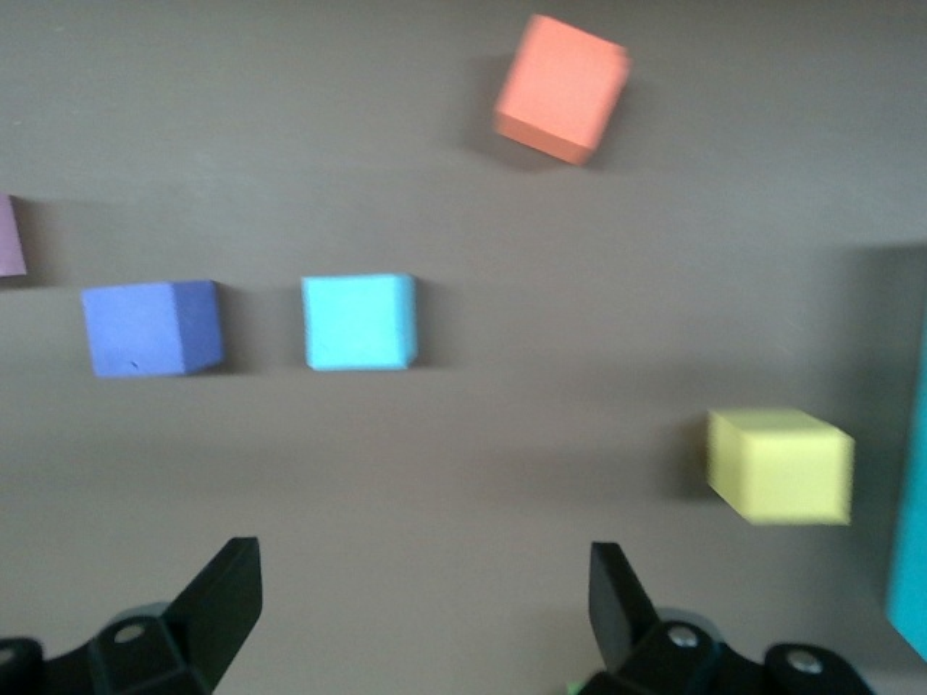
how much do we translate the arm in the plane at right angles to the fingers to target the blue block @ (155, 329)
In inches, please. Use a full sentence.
To point right at the blue block @ (155, 329), I need to shift 7.5 in to the left and 1.9 in up.
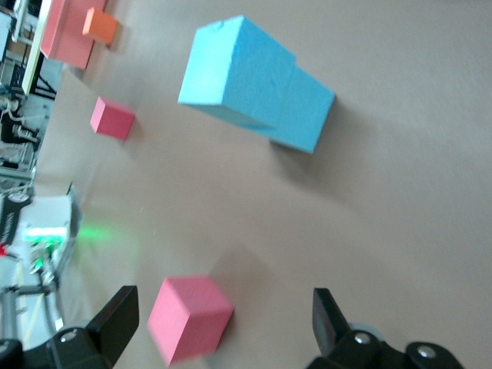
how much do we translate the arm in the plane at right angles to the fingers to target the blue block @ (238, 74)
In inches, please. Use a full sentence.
To point right at the blue block @ (238, 74), I need to shift 0.2 in to the right and 5.1 in up.
